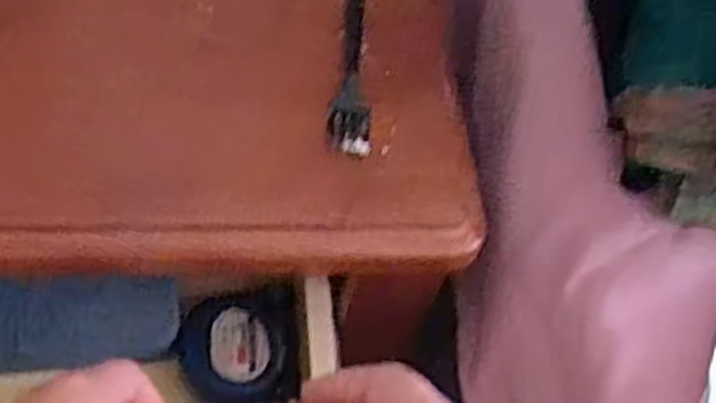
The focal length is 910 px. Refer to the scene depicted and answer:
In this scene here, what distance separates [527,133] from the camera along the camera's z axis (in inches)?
19.17

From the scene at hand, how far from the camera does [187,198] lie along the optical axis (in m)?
0.39

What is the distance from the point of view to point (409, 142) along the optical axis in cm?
43.1

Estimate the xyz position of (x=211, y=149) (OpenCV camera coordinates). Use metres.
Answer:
(-0.067, -0.024, 0.409)

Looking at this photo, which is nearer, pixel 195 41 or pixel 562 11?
pixel 195 41

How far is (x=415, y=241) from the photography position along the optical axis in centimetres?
41.5

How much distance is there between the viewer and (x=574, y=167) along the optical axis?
18.55 inches

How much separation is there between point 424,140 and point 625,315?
123 mm

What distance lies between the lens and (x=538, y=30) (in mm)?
495

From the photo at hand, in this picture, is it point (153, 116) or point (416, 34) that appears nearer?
point (153, 116)

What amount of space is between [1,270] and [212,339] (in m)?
0.14

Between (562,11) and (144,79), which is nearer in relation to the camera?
(144,79)

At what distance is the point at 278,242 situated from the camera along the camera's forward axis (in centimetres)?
39.6

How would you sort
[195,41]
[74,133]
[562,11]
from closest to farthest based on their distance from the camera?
1. [74,133]
2. [195,41]
3. [562,11]

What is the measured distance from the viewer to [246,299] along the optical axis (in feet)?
1.66

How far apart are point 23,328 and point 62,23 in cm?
16.3

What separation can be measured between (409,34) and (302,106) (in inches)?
2.85

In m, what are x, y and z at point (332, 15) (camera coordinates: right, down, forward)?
(-0.014, -0.093, 0.464)

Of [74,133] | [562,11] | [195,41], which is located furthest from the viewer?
[562,11]

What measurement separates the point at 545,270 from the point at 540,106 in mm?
86

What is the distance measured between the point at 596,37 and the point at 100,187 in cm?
25.6

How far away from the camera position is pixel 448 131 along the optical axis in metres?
0.44

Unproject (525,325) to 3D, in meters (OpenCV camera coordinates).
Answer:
(0.084, 0.064, 0.473)
